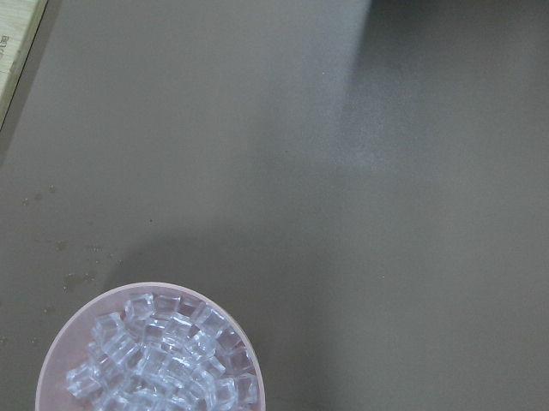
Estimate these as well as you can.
Tell me the distance from the viewpoint to pixel (99, 178). Round it.
47 cm
Could you check if pixel (23, 238) is closer to the camera than 20 cm? Reply YES or NO.
NO
is pixel (204, 56) more distant from the lens than pixel (135, 312)
Reply YES or NO.
YES
Please tell me the depth of pixel (129, 228) as seen from the camera. Round it.
46 cm
Any idea how far pixel (296, 145) is from pixel (473, 385)? Round it.
30 cm
Between pixel (204, 56) and pixel (99, 178), how far is it? Round it.
19 cm
